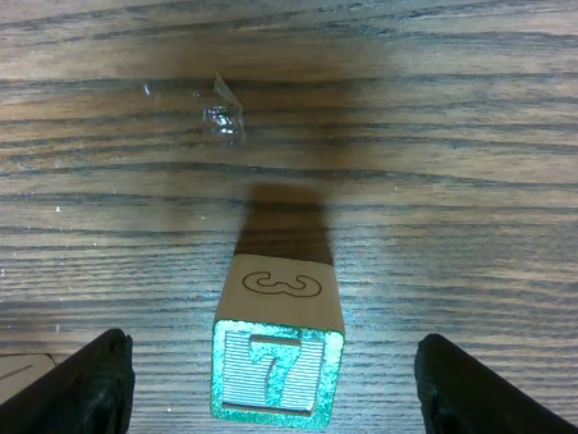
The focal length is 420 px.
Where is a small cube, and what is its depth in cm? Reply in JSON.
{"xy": [278, 320], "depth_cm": 9.1}
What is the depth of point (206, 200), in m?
0.114
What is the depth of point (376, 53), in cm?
10.0
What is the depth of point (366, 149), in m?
0.108
